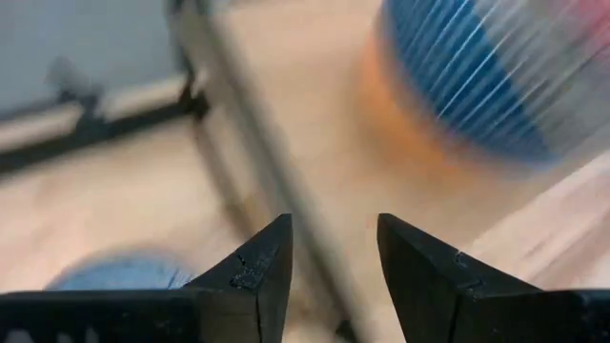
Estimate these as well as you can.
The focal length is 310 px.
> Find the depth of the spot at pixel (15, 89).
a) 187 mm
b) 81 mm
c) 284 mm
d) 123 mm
c)
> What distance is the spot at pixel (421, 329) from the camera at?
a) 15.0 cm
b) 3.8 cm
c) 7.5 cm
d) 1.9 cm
c)
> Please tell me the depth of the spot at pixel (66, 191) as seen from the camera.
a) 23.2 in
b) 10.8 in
b)
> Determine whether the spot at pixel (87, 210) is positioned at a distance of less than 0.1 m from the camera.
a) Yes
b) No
b)
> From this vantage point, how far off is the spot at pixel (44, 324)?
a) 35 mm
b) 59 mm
a)
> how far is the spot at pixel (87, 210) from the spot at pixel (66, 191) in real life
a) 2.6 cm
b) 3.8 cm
a)
